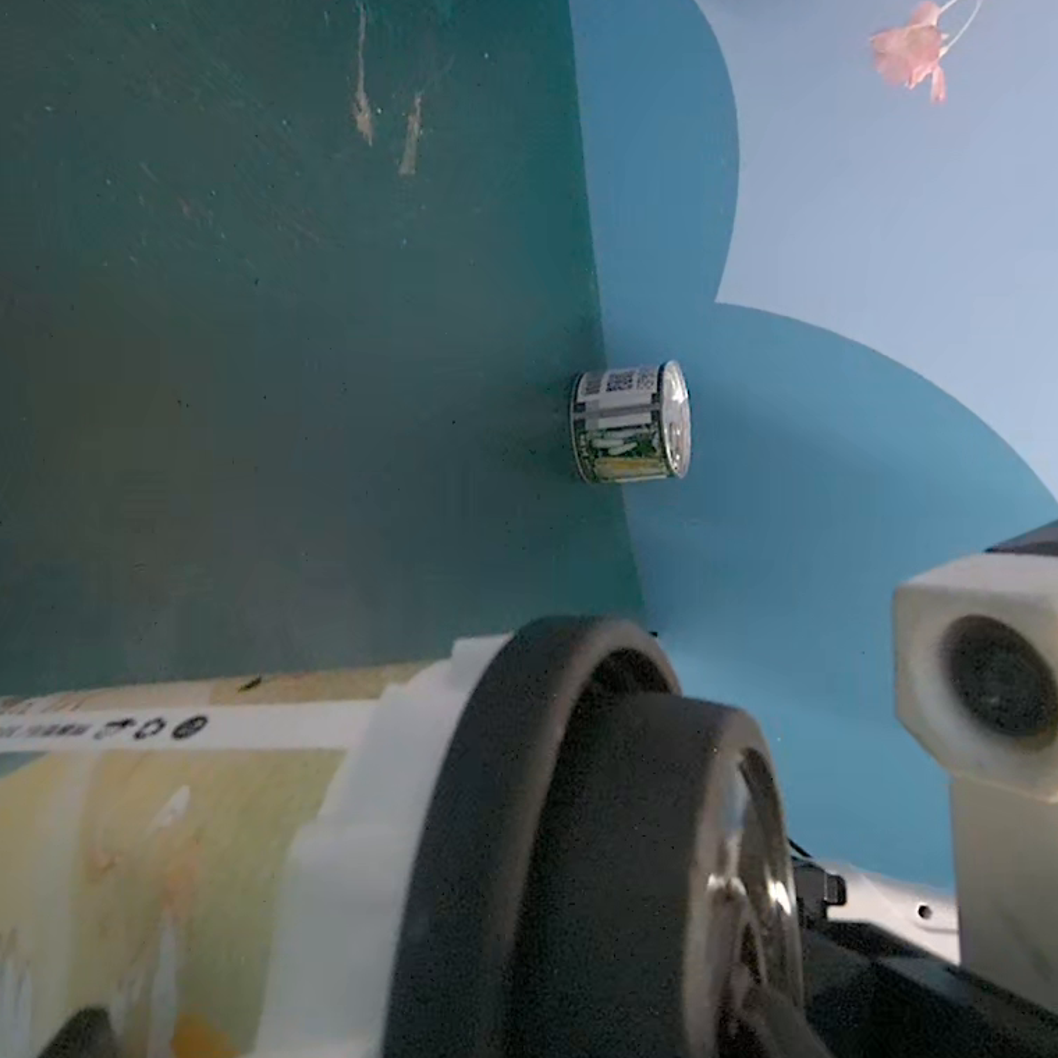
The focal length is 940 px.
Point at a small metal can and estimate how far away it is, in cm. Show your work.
Location: (635, 425)
Endpoints: (625, 369), (636, 480)
Size in the image = sqrt((636 - 625)**2 + (480 - 369)**2) = 112 px
Physical size ~ 6.3 cm
Distance = focal length * physical size / size in the image = 940 * 6.3 / 112 = 52.9 cm
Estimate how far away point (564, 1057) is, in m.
0.078
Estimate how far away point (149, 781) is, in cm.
10.9
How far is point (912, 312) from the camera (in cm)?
56.9
